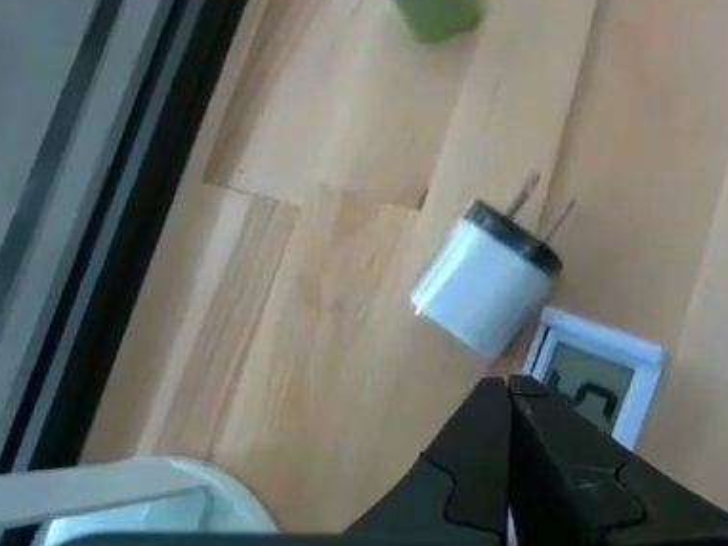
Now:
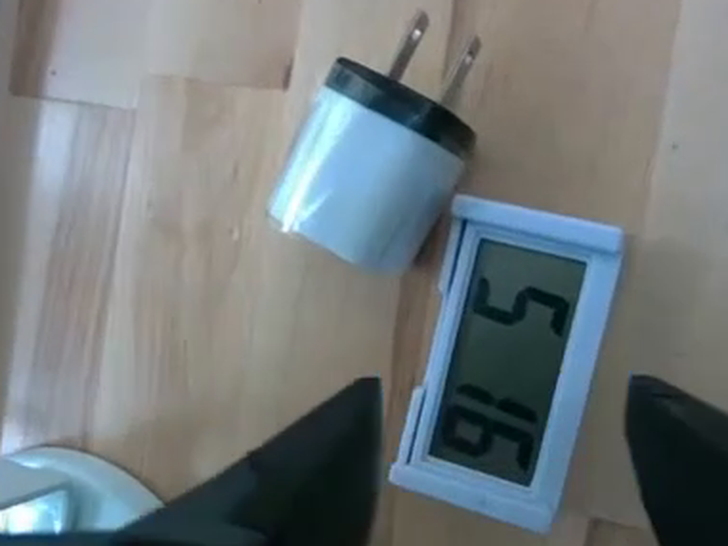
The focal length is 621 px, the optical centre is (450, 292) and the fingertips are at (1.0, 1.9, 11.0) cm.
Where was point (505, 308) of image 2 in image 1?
[570, 395]
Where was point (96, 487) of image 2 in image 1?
[225, 492]
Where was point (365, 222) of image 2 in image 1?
[481, 318]
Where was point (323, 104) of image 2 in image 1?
[460, 229]
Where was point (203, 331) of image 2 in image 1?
[323, 382]
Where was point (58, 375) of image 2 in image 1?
[196, 400]
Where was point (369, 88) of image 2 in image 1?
[497, 224]
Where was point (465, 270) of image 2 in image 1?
[544, 362]
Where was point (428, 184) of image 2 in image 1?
[529, 296]
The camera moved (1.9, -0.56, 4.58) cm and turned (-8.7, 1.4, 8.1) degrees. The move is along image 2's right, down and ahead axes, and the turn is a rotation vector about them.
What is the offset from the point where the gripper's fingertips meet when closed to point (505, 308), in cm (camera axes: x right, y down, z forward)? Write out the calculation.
Match in image 1: (570, 395)
Lens distortion: small
With the camera's turn undone = (570, 395) rotated by (8.7, -1.4, -8.1) degrees = (560, 283)
Parallax in x = 560 - 505 = 55 px
Pixels from centre = 560 - 450 = 110 px
Depth = (focal length × move right - pixels from centre × move ahead) / parallax = (621 × 1.9 - 110 × 4.58) / 55 = (1179.9 - 503.8) / 55 = 676.1 / 55 = 12.3 cm
Right of the camera = (x - centre x) × depth / focal length = (505 - 450) × 12.3 / 621 = 1.1 cm
Down from the camera = (y - centre y) × depth / focal length = (308 - 292) × 12.3 / 621 = 0.3 cm
Offset = (right, down, depth) - fingertips = (1.1, 0.3, 12.3) - (1.0, 1.9, 11.0) = (0.1, -1.6, 1.3) cm
Between the fingers? no
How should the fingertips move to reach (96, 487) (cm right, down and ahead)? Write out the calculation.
Match in image 1: (225, 492)
Lens distortion: small
With the camera's turn undone = (225, 492) rotated by (8.7, -1.4, -8.1) degrees = (240, 423)
Parallax in x = 240 - 96 = 144 px
Pixels from centre = 240 - 450 = -210 px
Depth = (focal length × move right - pixels from centre × move ahead) / parallax = (621 × 1.9 - (-210) × 4.58) / 144 = (1179.9 - (-961.8)) / 144 = 2141.7 / 144 = 14.9 cm
Right of the camera ≈ -8.6 cm
Down from the camera ≈ 4.8 cm
Offset = (right, down, depth) - fingertips = (-8.6, 4.8, 14.9) - (1.0, 1.9, 11.0) = (-9.6, 2.9, 3.9) cm
Between the fingers? no
